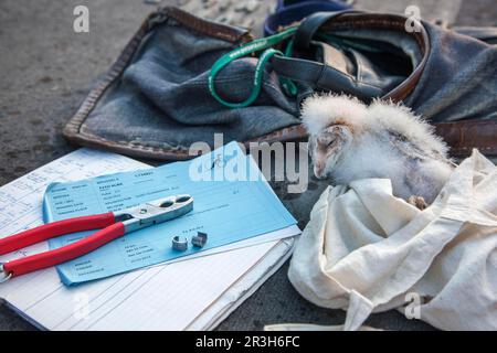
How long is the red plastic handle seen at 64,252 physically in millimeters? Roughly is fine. 103mm
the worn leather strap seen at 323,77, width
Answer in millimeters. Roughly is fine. 24mm
